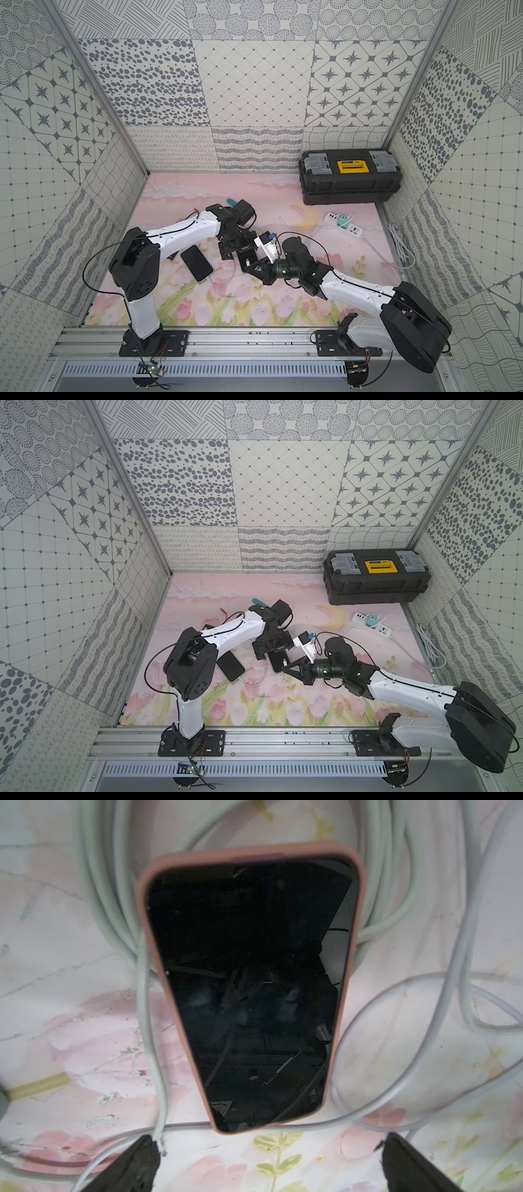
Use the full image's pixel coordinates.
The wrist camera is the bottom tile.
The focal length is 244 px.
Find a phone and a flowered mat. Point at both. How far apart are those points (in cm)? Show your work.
Phone: pixel (249, 985), depth ≈ 9.5 cm
Flowered mat: pixel (301, 1173), depth ≈ 21.6 cm
Difference across the image ≈ 15.0 cm
Depth difference = 21.6 - 9.5 = 12.1 cm
Straight-line distance = sqrt(difference across the image^2 + depth difference^2) = sqrt(15.0^2 + 12.1^2) = 19.3 cm
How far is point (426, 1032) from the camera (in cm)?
16.8
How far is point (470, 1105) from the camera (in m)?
0.224
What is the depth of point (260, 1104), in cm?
14.3
